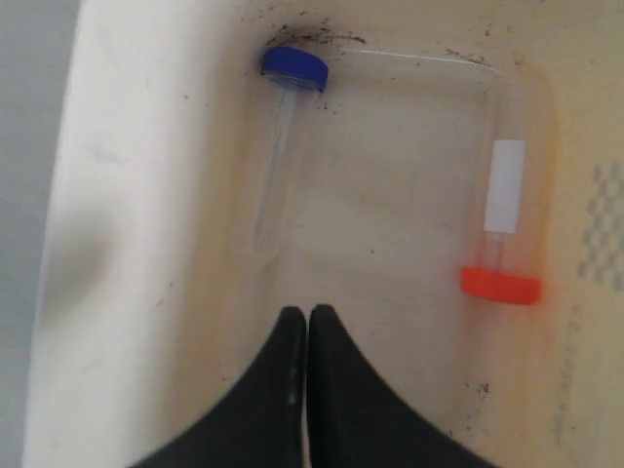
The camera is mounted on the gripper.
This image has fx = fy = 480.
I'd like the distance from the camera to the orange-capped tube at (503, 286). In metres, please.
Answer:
0.225 metres or so.
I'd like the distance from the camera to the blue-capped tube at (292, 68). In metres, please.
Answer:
0.233 metres or so.
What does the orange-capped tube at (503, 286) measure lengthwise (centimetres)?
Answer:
Around 10.6 centimetres, longest side.
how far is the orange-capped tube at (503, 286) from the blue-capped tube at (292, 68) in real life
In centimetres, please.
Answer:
I'd say 14.4 centimetres.
